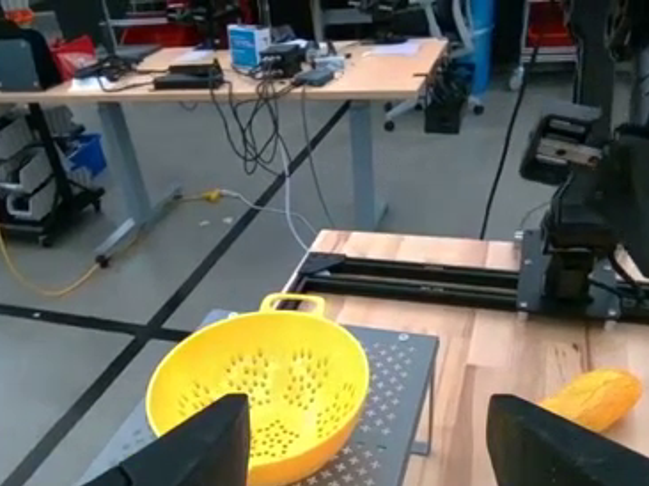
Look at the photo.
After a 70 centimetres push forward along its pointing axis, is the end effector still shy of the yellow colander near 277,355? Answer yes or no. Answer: no
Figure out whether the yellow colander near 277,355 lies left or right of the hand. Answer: left
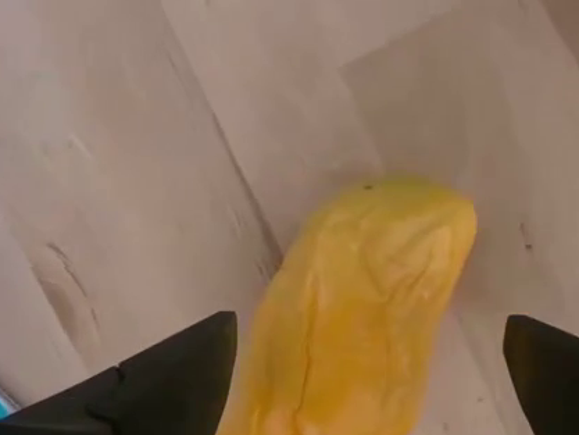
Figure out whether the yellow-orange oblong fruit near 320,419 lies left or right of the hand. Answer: left
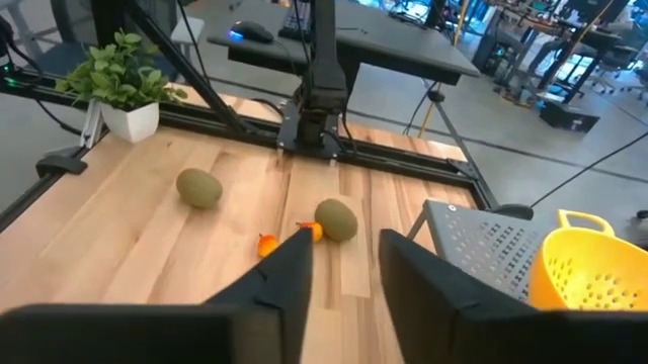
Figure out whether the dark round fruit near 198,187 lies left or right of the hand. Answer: left
